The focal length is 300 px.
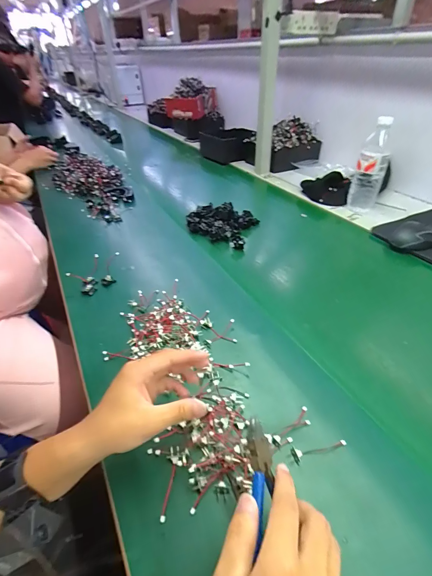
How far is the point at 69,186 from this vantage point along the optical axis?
98.9 centimetres

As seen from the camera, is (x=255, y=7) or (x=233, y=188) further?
(x=233, y=188)

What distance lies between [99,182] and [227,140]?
0.524 meters

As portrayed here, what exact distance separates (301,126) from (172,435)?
1.172 m

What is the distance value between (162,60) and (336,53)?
1.657 meters

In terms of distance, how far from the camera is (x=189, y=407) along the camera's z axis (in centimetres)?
29.7

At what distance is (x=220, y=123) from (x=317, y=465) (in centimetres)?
180.7

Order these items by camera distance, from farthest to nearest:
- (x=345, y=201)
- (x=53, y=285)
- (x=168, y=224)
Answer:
(x=345, y=201)
(x=168, y=224)
(x=53, y=285)

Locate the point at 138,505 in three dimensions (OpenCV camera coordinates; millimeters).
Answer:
(-78, 217, 300)

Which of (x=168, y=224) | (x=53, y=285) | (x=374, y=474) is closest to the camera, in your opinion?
(x=374, y=474)

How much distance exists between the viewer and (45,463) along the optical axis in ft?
0.914

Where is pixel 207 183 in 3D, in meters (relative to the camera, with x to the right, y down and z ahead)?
(-0.036, -0.429, 1.224)

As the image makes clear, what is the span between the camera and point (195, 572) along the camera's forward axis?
0.874ft

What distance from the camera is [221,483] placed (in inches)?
12.14

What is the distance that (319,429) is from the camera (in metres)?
0.349

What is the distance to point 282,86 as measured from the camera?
119.9cm

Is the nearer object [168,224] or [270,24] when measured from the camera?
[168,224]

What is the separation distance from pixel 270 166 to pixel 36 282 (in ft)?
2.807

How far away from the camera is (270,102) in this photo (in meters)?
1.018

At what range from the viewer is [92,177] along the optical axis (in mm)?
987

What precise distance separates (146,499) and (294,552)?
16.7 cm

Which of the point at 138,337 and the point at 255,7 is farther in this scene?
the point at 255,7

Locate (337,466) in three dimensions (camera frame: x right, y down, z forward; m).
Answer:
(0.129, 0.191, 0.319)
